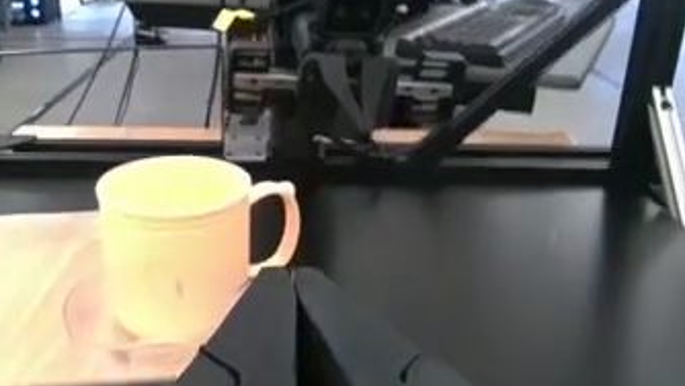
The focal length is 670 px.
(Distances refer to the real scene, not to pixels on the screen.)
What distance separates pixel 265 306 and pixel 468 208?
62.6 cm

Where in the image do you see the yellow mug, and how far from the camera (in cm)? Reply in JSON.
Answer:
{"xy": [175, 245], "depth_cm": 34.0}

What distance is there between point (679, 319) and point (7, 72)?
4743 millimetres

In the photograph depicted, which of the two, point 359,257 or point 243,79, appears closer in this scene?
point 243,79

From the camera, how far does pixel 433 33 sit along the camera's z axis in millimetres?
1064

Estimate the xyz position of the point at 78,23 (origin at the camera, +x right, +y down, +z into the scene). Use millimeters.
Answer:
(-2090, -1349, 5002)

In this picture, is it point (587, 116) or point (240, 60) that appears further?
point (587, 116)

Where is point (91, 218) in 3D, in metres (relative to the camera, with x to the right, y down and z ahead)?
(-0.214, 0.022, 0.541)

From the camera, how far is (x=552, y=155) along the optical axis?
2.711 ft

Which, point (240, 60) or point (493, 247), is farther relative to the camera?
point (493, 247)

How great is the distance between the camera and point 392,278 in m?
0.559

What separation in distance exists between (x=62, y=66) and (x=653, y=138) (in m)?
4.373

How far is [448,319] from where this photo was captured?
20.11 inches

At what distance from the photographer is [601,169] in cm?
79.1

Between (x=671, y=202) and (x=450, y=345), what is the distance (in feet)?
1.160

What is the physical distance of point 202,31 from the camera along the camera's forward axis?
117.1 centimetres

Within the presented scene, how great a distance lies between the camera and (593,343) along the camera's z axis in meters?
0.494

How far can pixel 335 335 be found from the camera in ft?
0.264
